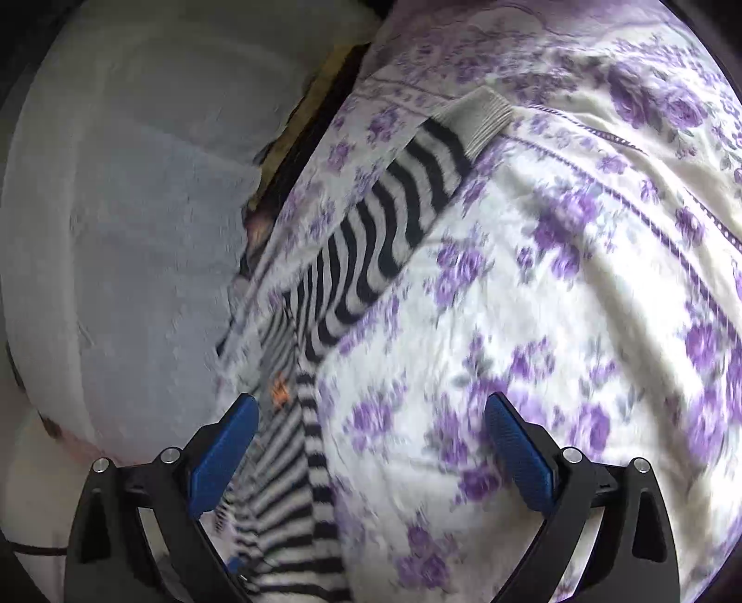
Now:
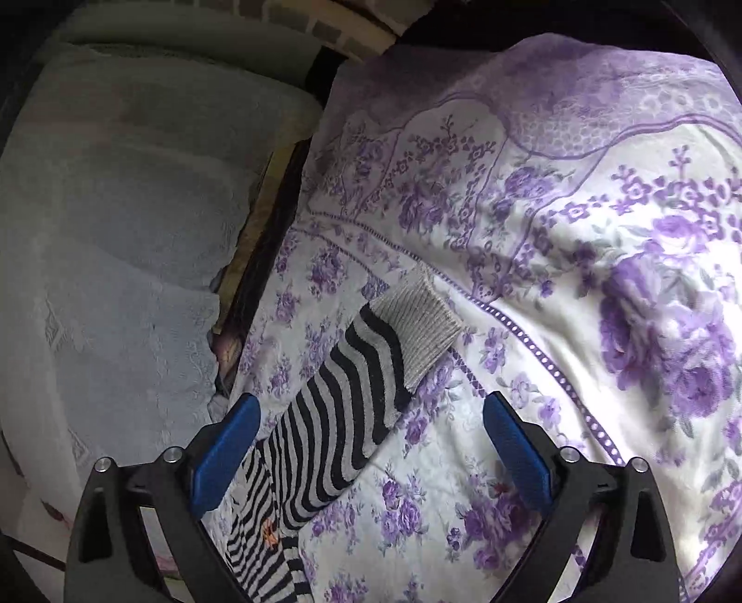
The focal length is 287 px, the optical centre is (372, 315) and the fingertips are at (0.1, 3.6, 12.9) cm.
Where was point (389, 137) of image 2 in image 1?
[450, 27]
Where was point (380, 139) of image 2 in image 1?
[442, 29]
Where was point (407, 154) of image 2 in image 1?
[464, 41]
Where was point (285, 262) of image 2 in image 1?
[342, 120]
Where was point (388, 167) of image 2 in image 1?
[447, 50]
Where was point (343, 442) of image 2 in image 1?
[395, 231]
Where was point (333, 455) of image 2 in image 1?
[381, 250]
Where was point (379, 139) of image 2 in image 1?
[441, 28]
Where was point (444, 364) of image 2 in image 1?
[498, 144]
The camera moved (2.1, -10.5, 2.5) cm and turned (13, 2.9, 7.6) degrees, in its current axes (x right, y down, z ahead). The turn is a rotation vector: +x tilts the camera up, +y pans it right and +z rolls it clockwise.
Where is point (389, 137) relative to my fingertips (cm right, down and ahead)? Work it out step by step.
In image 1: (450, 27)
Lens distortion: too large to triangulate
Depth ≈ 22.8 cm
Right of the camera ≈ 1.6 cm
Down from the camera ≈ -16.5 cm
Offset = (right, down, depth) - fingertips = (1.6, -16.5, 22.8) - (0.1, 3.6, 12.9) = (1.5, -20.1, 9.9) cm
Would the fingertips close on that exact spot? no
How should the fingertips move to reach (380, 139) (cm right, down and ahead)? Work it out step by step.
In image 1: (442, 29)
Lens distortion: too large to triangulate
Depth ≈ 23.7 cm
Right of the camera ≈ 0.8 cm
Down from the camera ≈ -16.8 cm
Offset = (right, down, depth) - fingertips = (0.8, -16.8, 23.7) - (0.1, 3.6, 12.9) = (0.7, -20.4, 10.8) cm
Would the fingertips close on that exact spot? no
